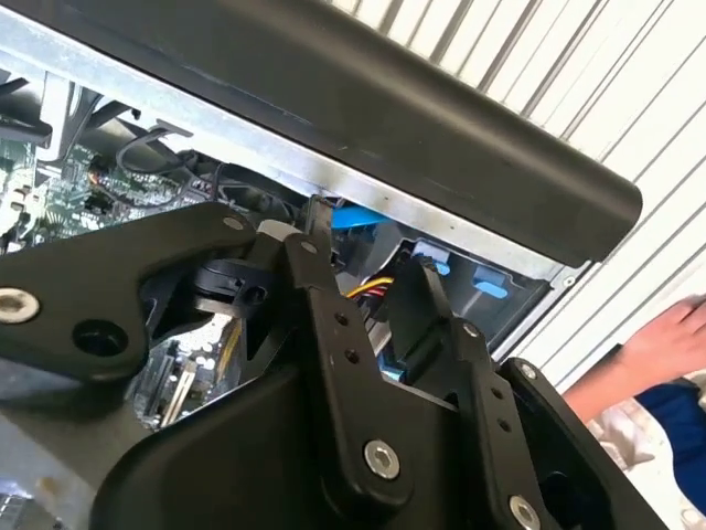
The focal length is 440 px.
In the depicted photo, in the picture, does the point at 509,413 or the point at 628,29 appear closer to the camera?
the point at 509,413

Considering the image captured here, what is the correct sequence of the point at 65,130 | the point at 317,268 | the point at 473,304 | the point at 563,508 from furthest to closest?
the point at 473,304 → the point at 65,130 → the point at 317,268 → the point at 563,508

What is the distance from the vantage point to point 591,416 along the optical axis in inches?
25.47

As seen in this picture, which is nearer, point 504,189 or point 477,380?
point 477,380

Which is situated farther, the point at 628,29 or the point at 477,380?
the point at 628,29

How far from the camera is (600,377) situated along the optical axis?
0.63m

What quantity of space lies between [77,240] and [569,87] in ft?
1.06

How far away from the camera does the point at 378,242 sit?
19.6 cm

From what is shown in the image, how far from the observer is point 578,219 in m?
0.16

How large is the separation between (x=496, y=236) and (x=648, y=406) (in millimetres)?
680

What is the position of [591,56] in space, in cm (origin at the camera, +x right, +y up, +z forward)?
(16.1, 13.8, 28.9)

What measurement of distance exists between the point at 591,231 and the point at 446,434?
4.72 inches

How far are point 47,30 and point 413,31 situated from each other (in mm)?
216

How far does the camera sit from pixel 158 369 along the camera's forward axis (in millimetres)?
390

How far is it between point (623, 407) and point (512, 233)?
622 millimetres

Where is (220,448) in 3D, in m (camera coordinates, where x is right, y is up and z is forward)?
(-0.019, -0.027, 0.063)

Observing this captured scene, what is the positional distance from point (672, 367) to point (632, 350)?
0.05 meters

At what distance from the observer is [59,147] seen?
14.0 cm

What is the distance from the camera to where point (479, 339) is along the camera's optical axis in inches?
4.75

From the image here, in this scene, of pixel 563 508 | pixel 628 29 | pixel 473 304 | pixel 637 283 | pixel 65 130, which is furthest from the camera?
pixel 637 283

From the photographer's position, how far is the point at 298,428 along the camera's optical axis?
7.2 centimetres

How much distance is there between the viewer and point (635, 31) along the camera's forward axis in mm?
281

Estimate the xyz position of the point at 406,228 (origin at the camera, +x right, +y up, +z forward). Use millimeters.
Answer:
(23, 14, 181)
